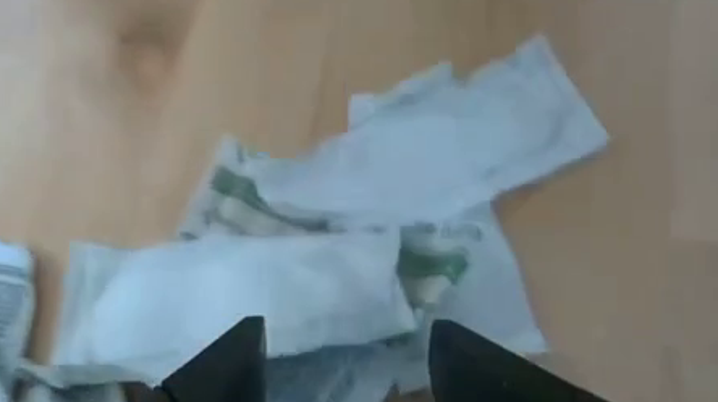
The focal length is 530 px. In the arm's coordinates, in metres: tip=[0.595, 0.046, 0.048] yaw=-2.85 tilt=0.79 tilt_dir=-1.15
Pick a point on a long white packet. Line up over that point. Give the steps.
Long white packet: at (316, 283)
Spot straight below the gripper: (350, 374)
Offset right in the picture ~ -0.008 m
Offset up in the picture ~ 0.021 m
Picture right, in the arm's axes = (cos(yaw), sin(yaw)) = (cos(-2.85), sin(-2.85)) = (-0.958, -0.287)
Picture up, in the arm's axes = (-sin(yaw), cos(yaw)) = (0.287, -0.958)
Move = offset right * picture right + offset up * picture up = -0.008 * (-0.958, -0.287) + 0.021 * (0.287, -0.958) = (0.014, -0.018) m
New position = tip + move = (0.595, 0.046) + (0.014, -0.018) = (0.609, 0.028) m
Distance to move = sqrt(0.014**2 + (-0.018)**2) = 0.023 m
Already lined up (within 0.02 m)? 0.023 >= 0.02, so no
